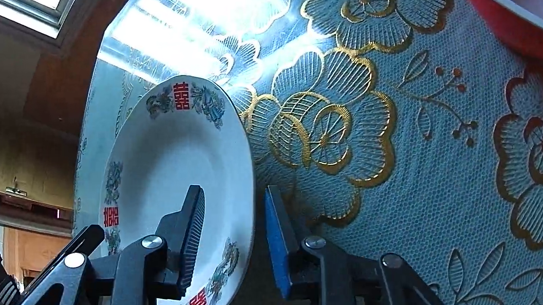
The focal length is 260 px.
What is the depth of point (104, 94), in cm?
46.5
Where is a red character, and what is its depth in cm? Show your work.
Position in the image: (180, 90)
Opposite edges: (180, 83), (182, 110)
Apparent size = sqrt((182 - 180)^2 + (110 - 83)^2) = 27 px
Physical size ≈ 2.1 cm
Depth = focal length * physical size / apparent size = 260 * 2.1 / 27 = 20.2 cm
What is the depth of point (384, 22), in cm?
13.3
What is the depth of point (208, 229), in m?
0.168
